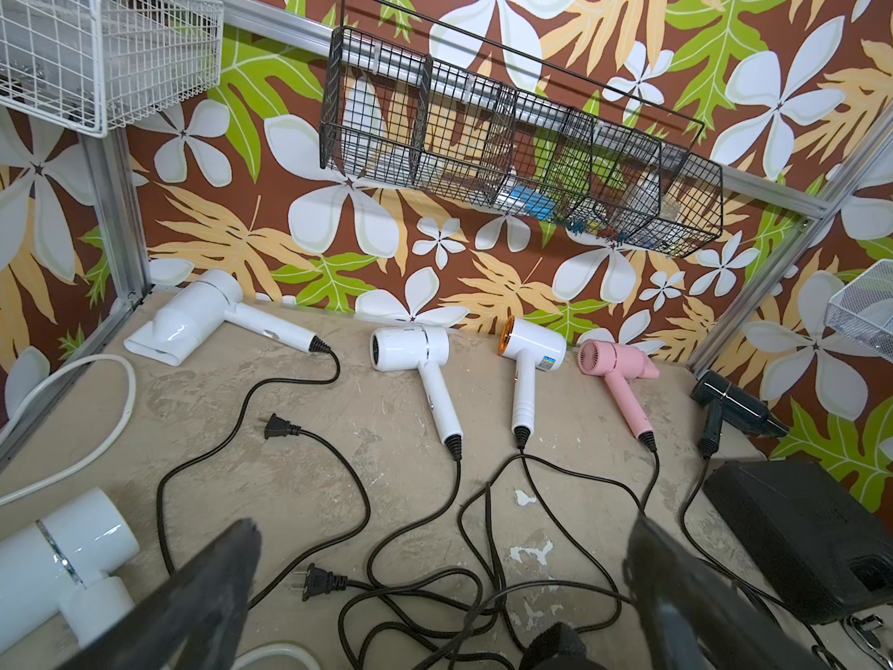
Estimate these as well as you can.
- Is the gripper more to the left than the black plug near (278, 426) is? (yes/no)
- no
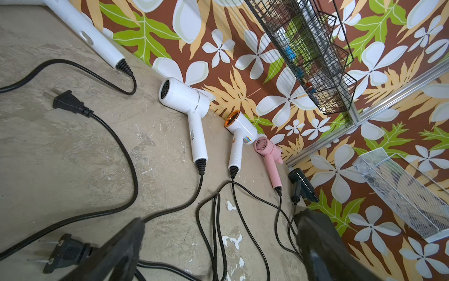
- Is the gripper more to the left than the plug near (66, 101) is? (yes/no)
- no
